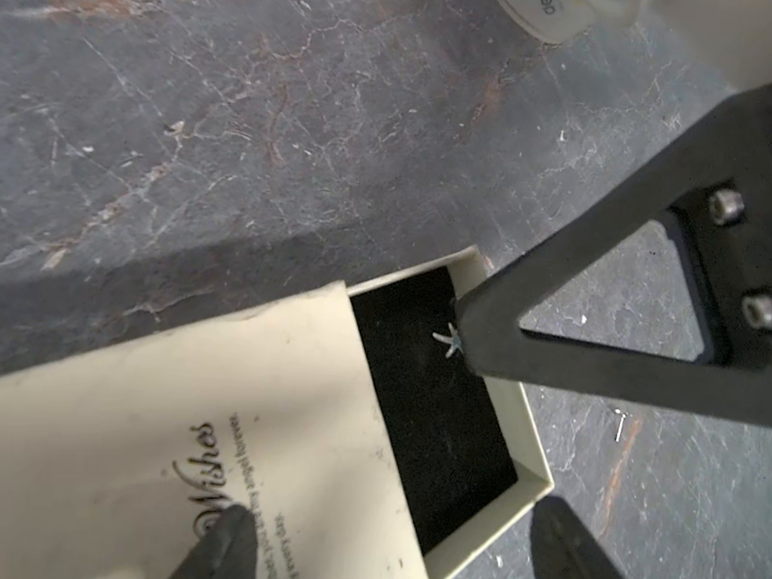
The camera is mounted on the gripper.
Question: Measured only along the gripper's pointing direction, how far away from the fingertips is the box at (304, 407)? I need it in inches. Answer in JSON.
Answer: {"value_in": 0.9}

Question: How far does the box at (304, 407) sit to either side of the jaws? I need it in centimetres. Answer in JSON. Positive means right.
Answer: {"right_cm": -2.0}

